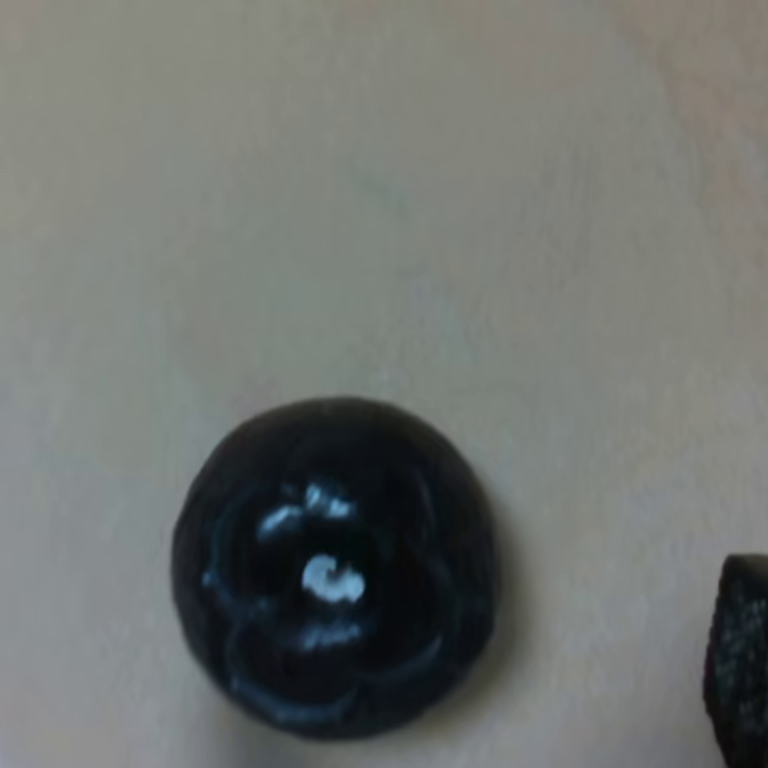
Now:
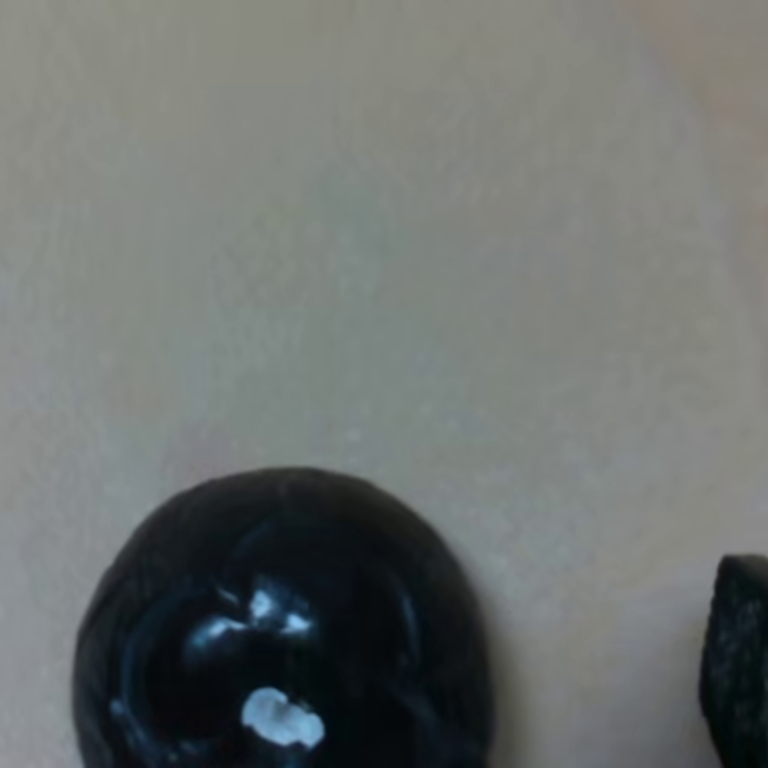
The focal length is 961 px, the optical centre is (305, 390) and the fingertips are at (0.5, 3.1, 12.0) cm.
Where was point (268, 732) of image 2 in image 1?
[322, 591]
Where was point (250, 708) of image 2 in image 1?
[308, 572]
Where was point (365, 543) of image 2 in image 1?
[391, 445]
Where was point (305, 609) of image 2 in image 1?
[346, 495]
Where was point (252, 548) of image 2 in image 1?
[304, 453]
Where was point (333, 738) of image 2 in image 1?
[371, 591]
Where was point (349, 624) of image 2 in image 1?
[381, 506]
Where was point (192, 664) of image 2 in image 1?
[263, 541]
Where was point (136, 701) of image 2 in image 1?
[222, 572]
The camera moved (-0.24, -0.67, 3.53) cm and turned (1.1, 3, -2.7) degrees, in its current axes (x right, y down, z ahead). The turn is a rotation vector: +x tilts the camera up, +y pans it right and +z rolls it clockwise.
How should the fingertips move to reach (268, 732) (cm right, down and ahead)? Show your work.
Same point in image 1: (322, 591)
Lens distortion: small
Without the rotation = (322, 591) rotated by (-1.1, -3, 2.7) degrees = (262, 610)
Parallax in y = 610 − 732 = -122 px
Pixels from centre = 610 − 390 = 220 px
Depth = (focal length × move down − pixels from centre × move ahead) ÷ parallax = (961 × (-0.67) − 220 × 3.53) ÷ (-122) = (-643.87 − 776.6) ÷ (-122) = -1420.47 ÷ (-122) = 11.6 cm
Right of the camera = (x − centre x) × depth ÷ focal length = (268 − 305) × 11.6 ÷ 961 = -0.4 cm
Down from the camera = (y − centre y) × depth ÷ focal length = (732 − 390) × 11.6 ÷ 961 = 4.1 cm
Offset = (right, down, depth) − fingertips = (-0.4, 4.1, 11.6) − (0.5, 3.1, 12.0) = (-0.9, 1.0, -0.4) cm
Between the fingers? yes
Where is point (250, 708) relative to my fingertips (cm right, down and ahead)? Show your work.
Same point in image 1: (308, 572)
Lens distortion: small
Without the rotation = (308, 572) rotated by (-1.1, -3, 2.7) degrees = (249, 590)
Parallax in y = 590 − 708 = -118 px
Pixels from centre = 590 − 390 = 200 px
Depth = (focal length × move down − pixels from centre × move ahead) ÷ parallax = (961 × (-0.67) − 200 × 3.53) ÷ (-118) = (-643.87 − 706) ÷ (-118) = -1349.87 ÷ (-118) = 11.4 cm
Right of the camera = (x − centre x) × depth ÷ focal length = (250 − 305) × 11.4 ÷ 961 = -0.7 cm
Down from the camera = (y − centre y) × depth ÷ focal length = (708 − 390) × 11.4 ÷ 961 = 3.8 cm
Offset = (right, down, depth) − fingertips = (-0.7, 3.8, 11.4) − (0.5, 3.1, 12.0) = (-1.2, 0.7, -0.6) cm
Between the fingers? yes
